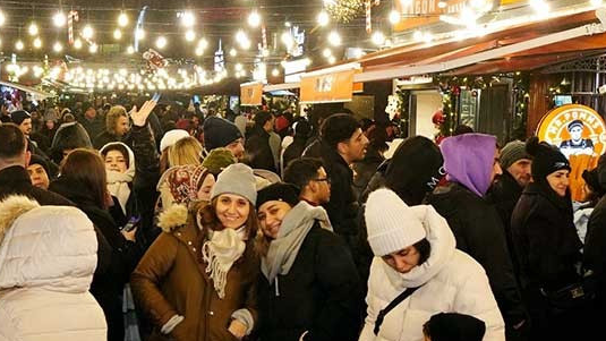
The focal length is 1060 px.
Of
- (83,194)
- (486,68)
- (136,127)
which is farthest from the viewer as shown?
(486,68)

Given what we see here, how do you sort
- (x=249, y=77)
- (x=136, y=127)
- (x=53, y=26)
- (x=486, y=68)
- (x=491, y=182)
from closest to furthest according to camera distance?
1. (x=491, y=182)
2. (x=136, y=127)
3. (x=486, y=68)
4. (x=53, y=26)
5. (x=249, y=77)

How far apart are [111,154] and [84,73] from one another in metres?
61.6

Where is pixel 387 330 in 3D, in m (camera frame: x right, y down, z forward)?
(0.38, 0.72, 4.78)

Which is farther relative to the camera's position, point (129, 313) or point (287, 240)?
point (129, 313)

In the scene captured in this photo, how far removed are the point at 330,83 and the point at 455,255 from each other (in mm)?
15650

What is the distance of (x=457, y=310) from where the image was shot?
4.69 meters

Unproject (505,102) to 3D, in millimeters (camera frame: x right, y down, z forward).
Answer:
(3466, -1153, 18736)

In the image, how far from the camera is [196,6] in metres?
46.5

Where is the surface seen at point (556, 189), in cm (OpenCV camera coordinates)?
(158, 13, 682)

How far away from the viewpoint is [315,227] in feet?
16.8

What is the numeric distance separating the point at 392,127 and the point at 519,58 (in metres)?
2.48

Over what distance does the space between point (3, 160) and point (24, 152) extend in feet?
0.51

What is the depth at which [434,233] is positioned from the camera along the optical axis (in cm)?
472

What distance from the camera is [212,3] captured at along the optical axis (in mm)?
48802

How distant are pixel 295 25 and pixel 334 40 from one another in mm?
14532

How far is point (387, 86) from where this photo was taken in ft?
85.4

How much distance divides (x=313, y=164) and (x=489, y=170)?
1140 mm

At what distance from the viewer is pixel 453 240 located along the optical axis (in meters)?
4.75

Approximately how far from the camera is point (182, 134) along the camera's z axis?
7686 millimetres

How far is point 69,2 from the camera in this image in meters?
43.7

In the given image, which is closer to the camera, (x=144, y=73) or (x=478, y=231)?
(x=478, y=231)

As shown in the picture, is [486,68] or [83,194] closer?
[83,194]
